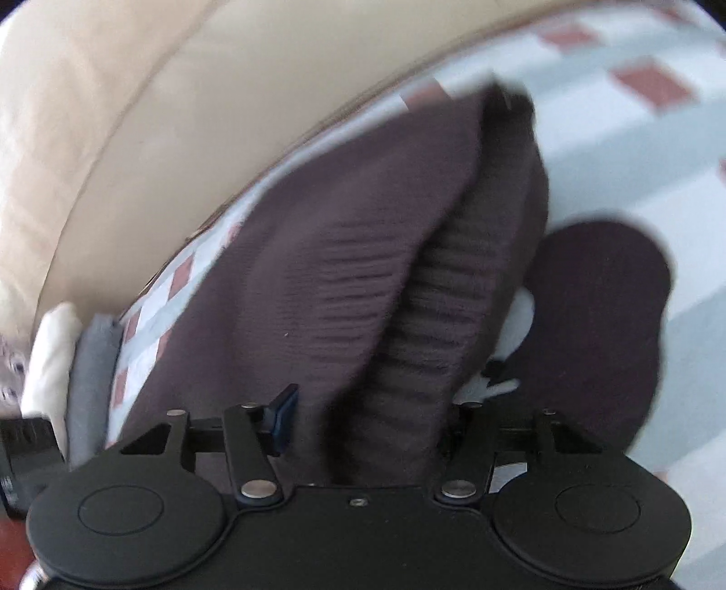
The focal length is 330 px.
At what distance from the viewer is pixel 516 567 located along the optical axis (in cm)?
3.6

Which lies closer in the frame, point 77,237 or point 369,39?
point 369,39

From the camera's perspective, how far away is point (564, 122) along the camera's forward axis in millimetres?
178

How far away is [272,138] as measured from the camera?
438 mm

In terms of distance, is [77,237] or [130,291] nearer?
[77,237]

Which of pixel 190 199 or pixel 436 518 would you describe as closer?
pixel 436 518

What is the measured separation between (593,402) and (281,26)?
476 mm

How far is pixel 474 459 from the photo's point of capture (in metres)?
0.065

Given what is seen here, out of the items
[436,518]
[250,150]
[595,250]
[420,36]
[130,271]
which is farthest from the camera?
[130,271]

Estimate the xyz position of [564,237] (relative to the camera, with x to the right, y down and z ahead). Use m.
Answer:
(0.109, -0.038, 0.151)

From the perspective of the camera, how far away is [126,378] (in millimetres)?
454

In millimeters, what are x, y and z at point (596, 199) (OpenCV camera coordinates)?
(133, -61, 146)

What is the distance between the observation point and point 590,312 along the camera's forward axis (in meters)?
0.129

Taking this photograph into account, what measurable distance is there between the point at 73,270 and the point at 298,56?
0.618 metres

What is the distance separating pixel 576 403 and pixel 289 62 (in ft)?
1.528

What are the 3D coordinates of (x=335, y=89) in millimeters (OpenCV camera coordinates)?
(-32, -302, 388)

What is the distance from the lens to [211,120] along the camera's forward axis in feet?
1.276

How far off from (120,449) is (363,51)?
1.554 ft

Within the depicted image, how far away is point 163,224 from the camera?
1.690 ft

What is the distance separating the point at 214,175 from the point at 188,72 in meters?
0.179

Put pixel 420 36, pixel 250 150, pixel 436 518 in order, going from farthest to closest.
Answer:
1. pixel 250 150
2. pixel 420 36
3. pixel 436 518

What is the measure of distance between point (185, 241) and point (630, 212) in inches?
24.20

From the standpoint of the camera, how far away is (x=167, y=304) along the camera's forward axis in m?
0.454
